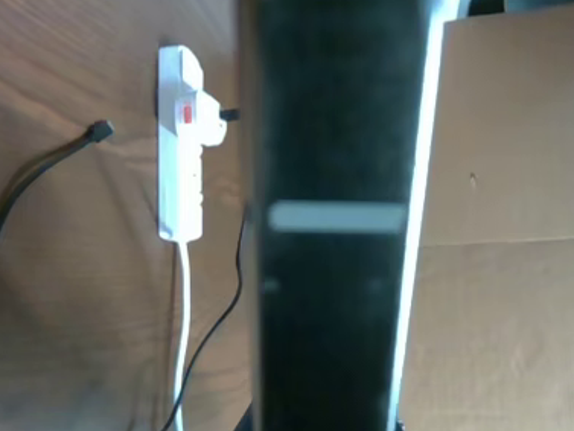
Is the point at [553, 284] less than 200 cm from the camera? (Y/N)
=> Y
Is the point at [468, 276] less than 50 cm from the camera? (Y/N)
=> N
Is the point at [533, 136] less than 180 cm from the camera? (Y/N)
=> Y
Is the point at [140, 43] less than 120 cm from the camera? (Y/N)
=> Y
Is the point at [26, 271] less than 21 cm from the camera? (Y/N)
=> N
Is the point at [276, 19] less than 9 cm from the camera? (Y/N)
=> Y
